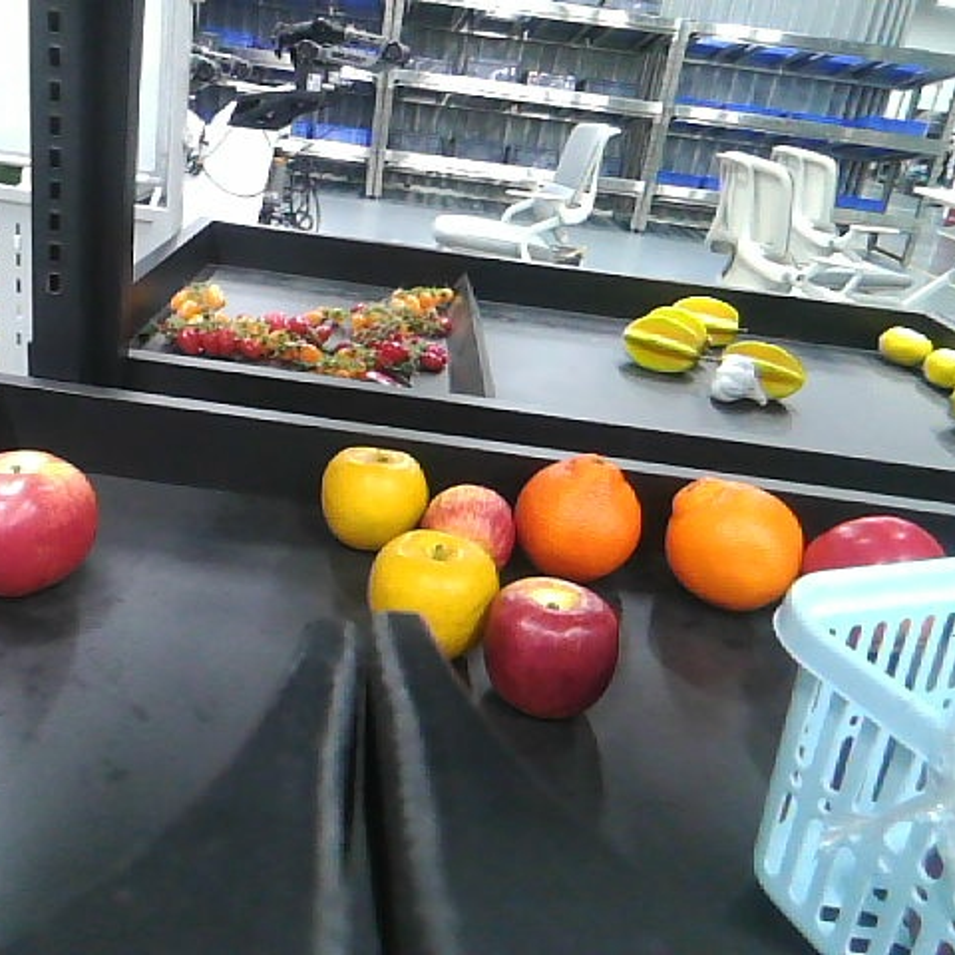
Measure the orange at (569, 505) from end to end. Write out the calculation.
True size ≈ 9.4 cm
Opposite edges: (545, 466), (611, 572)
Size in pixels = √((611 − 545)² + (572 − 466)²) = 125 px
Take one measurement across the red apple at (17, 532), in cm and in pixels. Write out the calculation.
True size ≈ 9.4 cm
Opposite edges: (17, 450), (17, 595)
Size in pixels = 595 − 450 = 145 px
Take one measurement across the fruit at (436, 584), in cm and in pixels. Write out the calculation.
True size ≈ 7.7 cm
Opposite edges: (382, 549), (484, 615)
Size in pixels = √((484 − 382)² + (615 − 549)²) = 121 px
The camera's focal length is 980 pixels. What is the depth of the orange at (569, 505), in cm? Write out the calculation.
Distance from the camera = focal length × true size / size in pixels = 980 × 9.4 / 125 = 73.7 cm
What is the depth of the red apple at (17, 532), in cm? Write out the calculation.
Distance from the camera = focal length × true size / size in pixels = 980 × 9.4 / 145 = 63.5 cm
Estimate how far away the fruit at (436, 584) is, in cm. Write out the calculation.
Distance from the camera = focal length × true size / size in pixels = 980 × 7.7 / 121 = 62.4 cm
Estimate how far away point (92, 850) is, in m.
0.462
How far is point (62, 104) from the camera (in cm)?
76.4
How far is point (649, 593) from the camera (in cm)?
75.6
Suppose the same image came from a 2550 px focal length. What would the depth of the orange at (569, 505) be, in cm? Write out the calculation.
Distance from the camera = focal length × true size / size in pixels = 2550 × 9.4 / 125 = 191.8 cm
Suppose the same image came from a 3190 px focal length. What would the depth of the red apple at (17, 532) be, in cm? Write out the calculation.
Distance from the camera = focal length × true size / size in pixels = 3190 × 9.4 / 145 = 206.8 cm
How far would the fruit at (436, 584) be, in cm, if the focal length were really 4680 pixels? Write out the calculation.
Distance from the camera = focal length × true size / size in pixels = 4680 × 7.7 / 121 = 297.8 cm
